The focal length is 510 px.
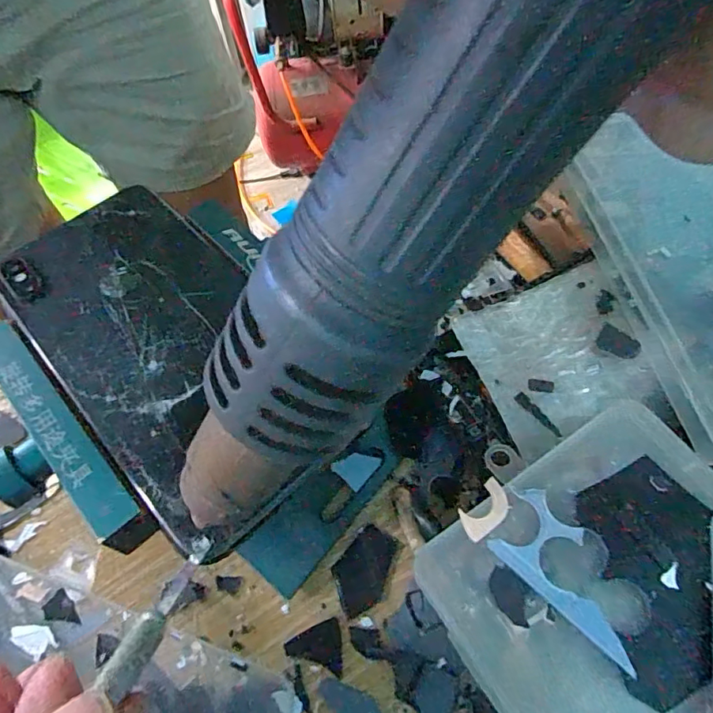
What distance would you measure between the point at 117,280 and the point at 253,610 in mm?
140

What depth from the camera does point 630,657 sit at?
0.473ft

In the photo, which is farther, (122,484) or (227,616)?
(227,616)

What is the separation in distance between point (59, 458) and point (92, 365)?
34mm

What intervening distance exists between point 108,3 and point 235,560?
1.459ft

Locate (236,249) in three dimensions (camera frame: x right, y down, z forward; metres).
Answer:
(-0.048, -0.043, 0.207)

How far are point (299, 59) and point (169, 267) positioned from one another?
1063 mm

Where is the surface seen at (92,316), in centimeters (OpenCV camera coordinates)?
(-9.9, -1.5, 19.3)

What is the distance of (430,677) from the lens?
186mm

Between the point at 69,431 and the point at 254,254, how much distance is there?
0.301 feet

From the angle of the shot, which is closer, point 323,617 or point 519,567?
point 519,567

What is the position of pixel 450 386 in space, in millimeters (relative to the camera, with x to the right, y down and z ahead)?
(39, 13, 215)

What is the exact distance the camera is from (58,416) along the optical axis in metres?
0.171

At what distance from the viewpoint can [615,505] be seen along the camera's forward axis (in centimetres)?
16.4

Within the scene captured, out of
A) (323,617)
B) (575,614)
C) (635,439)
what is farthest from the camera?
(323,617)

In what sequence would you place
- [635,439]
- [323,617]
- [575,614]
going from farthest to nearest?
1. [323,617]
2. [635,439]
3. [575,614]

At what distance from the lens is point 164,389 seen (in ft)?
0.574

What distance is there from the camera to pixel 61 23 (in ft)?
1.307

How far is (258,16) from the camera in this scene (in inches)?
49.55

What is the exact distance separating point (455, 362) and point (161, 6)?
428 millimetres

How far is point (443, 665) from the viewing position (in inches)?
7.34

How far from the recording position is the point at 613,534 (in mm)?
160

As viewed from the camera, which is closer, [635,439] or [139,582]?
[635,439]
